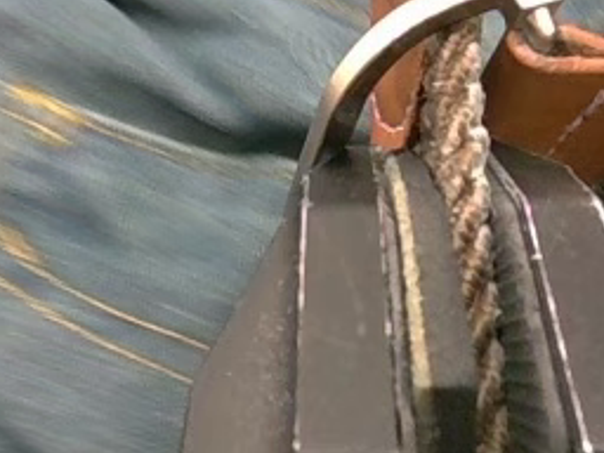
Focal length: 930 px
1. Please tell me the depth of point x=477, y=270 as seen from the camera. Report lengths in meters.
approximately 0.069 m
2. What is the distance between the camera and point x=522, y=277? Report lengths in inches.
approximately 2.6 in
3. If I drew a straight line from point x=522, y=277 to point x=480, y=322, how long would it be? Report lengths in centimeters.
approximately 0.4 cm
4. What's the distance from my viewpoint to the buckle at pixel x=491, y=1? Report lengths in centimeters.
approximately 8.1 cm
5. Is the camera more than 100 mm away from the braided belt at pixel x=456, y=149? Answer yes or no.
no
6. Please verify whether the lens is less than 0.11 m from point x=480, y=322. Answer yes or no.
yes
